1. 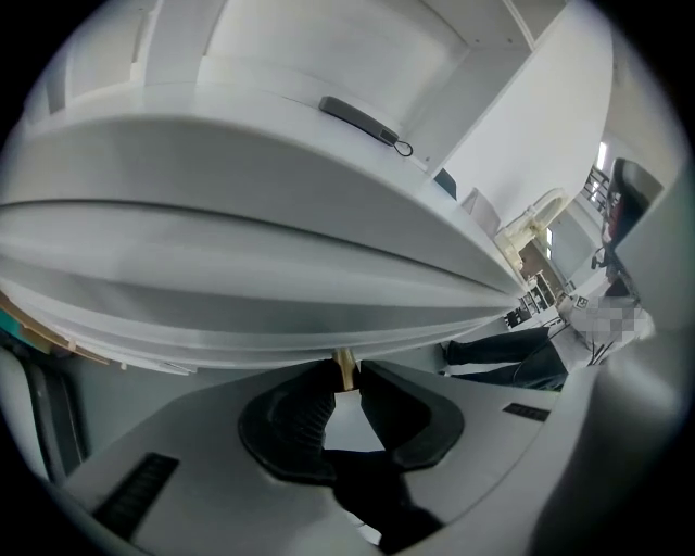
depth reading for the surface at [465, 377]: 87.7 centimeters.
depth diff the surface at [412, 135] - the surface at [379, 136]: 19.6 centimeters.
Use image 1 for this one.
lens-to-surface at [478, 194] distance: 71.2 centimeters.
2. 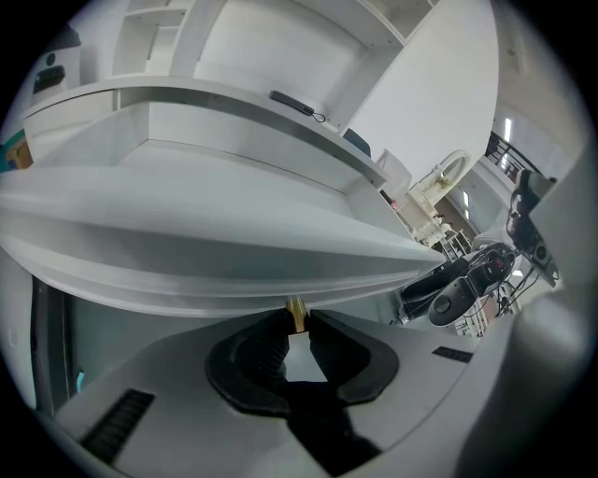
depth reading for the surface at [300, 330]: 9.5 centimeters.
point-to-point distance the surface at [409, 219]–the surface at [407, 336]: 149.8 centimeters.
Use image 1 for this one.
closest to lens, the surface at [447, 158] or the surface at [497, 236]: The surface at [447, 158].
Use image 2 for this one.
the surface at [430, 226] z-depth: 101.8 centimeters.
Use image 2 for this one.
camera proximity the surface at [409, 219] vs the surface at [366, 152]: The surface at [366, 152].
